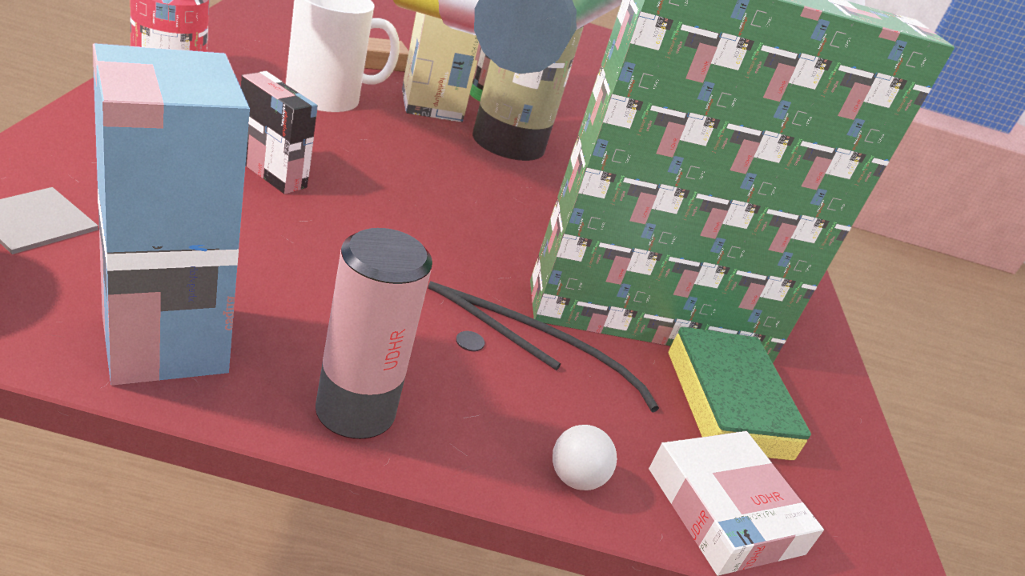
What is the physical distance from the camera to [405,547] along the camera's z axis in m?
1.396

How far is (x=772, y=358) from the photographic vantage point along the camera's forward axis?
71.5 cm

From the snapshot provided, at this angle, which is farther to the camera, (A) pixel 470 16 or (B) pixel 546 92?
(B) pixel 546 92

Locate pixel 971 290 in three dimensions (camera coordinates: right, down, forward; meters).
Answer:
(1.597, 0.007, 2.834)

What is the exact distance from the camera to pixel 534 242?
786 millimetres

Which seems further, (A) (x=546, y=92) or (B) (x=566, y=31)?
(A) (x=546, y=92)

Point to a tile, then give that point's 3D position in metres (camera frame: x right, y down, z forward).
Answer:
[40,220], at (-0.358, -0.051, 0.617)

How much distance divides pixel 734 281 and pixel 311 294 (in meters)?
0.340

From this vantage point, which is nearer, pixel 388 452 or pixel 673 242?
pixel 388 452

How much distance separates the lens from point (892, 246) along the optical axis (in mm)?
2967

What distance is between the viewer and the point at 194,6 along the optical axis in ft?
2.625

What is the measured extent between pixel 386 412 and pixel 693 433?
0.240 meters

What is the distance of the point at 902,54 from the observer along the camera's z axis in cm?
55.9

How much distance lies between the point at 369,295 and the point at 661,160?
25.6 centimetres

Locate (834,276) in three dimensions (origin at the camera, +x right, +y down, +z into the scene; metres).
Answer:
(1.048, -0.038, 2.649)

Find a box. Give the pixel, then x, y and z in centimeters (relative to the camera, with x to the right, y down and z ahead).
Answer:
(279, 131), at (-20.5, -13.8, 71.6)

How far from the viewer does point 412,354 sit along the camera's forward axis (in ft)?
1.994

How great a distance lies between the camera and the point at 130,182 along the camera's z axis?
435 mm

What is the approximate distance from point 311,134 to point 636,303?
1.060ft
